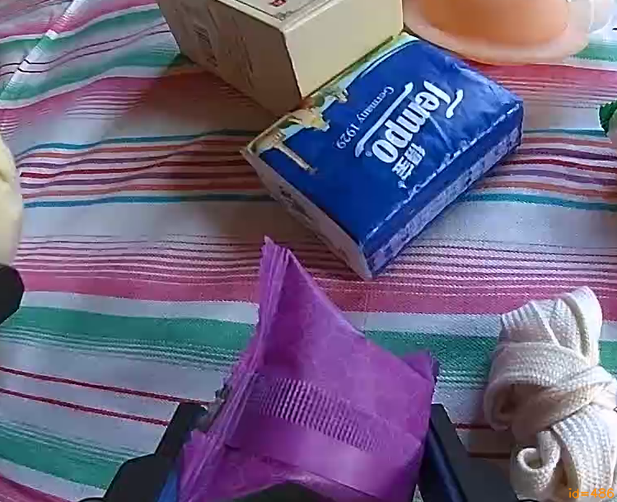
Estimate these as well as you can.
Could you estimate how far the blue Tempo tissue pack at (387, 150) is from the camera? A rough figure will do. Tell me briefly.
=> 138mm, roughly.
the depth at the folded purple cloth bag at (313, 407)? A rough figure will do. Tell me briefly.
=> It's 90mm away.
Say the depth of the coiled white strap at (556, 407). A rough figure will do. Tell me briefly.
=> Its depth is about 97mm.
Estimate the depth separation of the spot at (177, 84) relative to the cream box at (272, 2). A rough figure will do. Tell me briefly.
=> The gap is 65mm.
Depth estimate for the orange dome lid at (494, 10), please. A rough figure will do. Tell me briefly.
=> 157mm from the camera.
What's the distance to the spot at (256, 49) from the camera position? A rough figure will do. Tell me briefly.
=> The depth is 161mm.
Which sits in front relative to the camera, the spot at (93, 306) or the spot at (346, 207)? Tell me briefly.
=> The spot at (346, 207) is nearer the lens.
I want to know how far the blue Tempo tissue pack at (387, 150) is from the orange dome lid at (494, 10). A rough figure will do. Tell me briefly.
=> About 75mm apart.
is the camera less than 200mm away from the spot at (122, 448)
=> Yes.
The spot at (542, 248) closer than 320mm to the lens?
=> Yes.
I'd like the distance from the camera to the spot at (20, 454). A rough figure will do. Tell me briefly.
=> Depth: 141mm.
